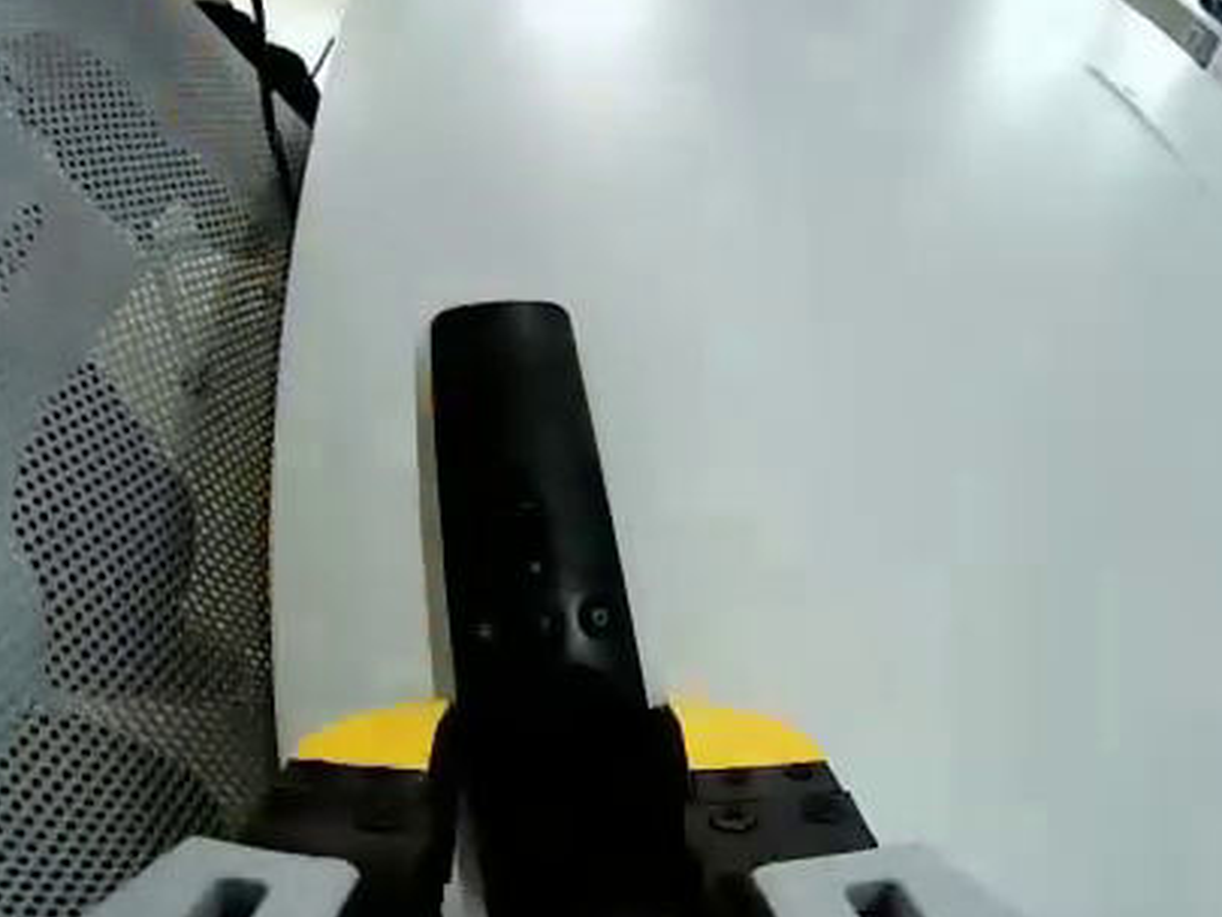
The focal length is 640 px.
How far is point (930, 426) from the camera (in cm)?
16.1
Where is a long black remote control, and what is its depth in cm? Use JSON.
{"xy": [568, 758], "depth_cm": 10.9}
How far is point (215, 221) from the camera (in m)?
0.190
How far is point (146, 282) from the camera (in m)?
0.160
